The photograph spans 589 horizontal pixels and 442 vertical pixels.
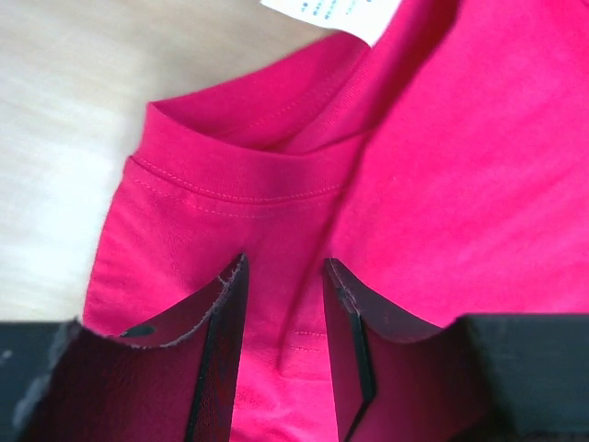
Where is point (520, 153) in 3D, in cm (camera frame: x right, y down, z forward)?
(9.1, -2.8, 14.5)

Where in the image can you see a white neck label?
[327,8]

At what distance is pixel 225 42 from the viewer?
5.08 inches

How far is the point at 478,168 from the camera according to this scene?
0.14m

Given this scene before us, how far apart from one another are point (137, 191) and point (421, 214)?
0.360ft

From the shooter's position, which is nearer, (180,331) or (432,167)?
(180,331)

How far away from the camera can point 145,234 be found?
135 millimetres

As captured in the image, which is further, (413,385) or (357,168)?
(357,168)

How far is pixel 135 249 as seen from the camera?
13.7 cm

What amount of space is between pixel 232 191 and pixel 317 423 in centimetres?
12.3

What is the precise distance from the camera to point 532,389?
31 mm

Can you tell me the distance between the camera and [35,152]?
13.0 centimetres

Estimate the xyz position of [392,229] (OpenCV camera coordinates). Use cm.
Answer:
(3.9, 0.3, 14.6)

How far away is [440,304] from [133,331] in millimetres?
132

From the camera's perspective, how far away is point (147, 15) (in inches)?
4.87

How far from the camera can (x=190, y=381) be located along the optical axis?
6.4 cm

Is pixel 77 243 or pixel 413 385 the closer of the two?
pixel 413 385

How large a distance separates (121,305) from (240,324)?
0.05m
